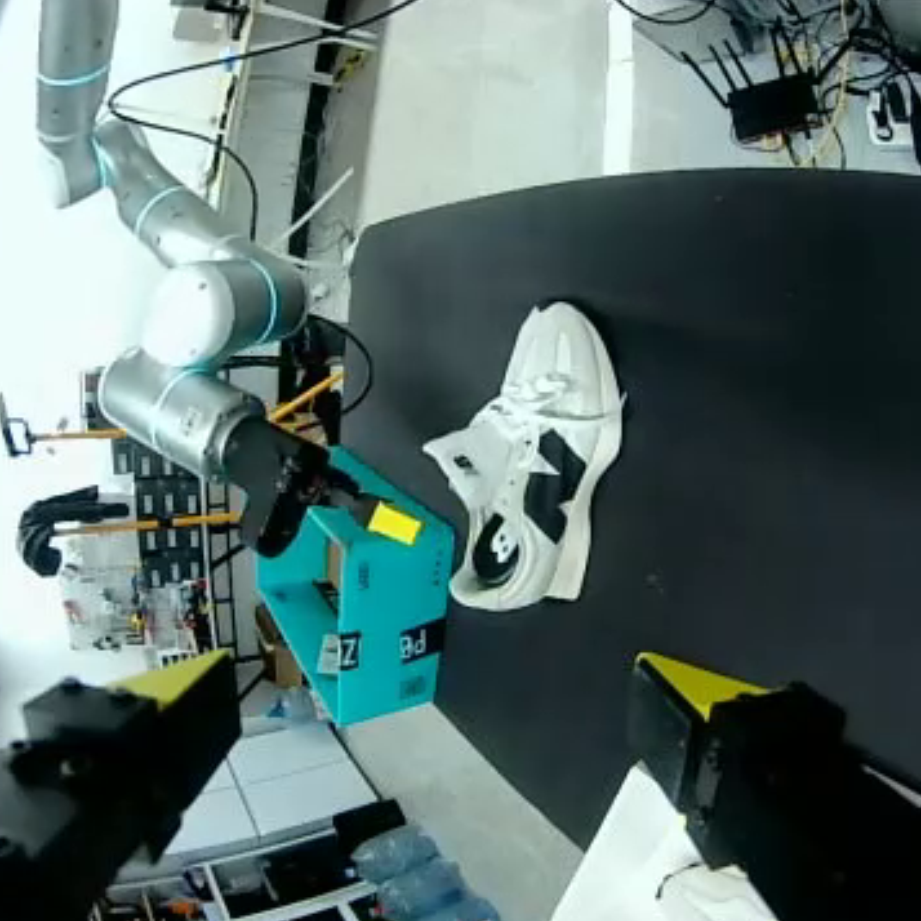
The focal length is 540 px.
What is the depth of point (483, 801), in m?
1.98
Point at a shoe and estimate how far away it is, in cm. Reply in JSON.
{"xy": [527, 460], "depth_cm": 46.2}
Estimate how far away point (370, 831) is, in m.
2.52
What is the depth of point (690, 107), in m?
1.01
